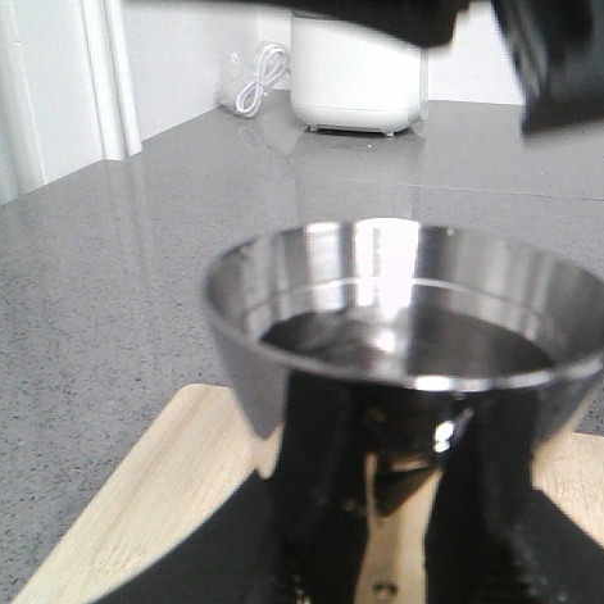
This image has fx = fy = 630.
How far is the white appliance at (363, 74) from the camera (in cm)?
93.4
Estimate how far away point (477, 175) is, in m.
0.794
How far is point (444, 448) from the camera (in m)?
0.075
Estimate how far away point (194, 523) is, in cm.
25.9
